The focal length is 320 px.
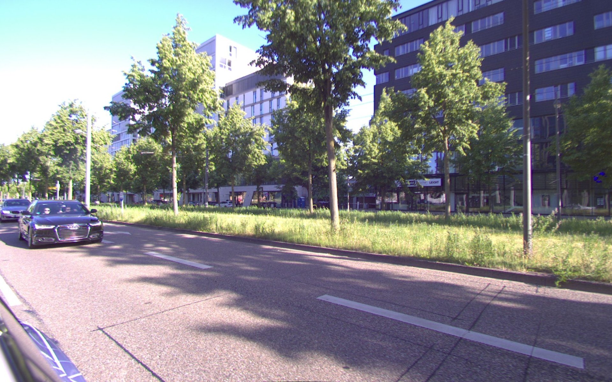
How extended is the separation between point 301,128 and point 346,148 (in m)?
4.06

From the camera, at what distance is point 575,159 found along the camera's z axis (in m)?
21.8

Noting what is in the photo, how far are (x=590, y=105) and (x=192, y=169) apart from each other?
36047 millimetres

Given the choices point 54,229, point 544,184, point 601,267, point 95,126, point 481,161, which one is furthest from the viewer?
point 544,184

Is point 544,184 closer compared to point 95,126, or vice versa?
point 95,126

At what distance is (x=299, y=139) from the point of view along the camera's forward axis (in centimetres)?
2309

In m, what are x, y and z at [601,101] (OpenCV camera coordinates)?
(21.38, -6.12, 22.66)

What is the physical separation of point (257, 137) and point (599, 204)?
124 ft

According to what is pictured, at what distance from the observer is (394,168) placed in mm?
29762

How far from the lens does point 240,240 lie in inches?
426

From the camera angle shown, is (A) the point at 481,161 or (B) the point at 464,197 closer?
(A) the point at 481,161

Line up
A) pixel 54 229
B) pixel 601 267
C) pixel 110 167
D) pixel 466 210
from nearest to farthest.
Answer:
pixel 601 267, pixel 54 229, pixel 466 210, pixel 110 167

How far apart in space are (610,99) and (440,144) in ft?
38.8

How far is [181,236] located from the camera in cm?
1327

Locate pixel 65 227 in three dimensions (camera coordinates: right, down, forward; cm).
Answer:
(-748, 116, 1008)

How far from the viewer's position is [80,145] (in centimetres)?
2855

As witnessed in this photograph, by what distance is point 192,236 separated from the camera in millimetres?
12620

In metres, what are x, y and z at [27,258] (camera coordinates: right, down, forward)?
(-7.12, 1.74, 8.26)

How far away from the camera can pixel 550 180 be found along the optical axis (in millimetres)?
35133

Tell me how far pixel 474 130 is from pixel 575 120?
8.34 metres

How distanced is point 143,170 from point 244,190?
91.3ft

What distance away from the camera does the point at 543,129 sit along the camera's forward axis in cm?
3552

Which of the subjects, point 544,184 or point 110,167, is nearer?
point 544,184
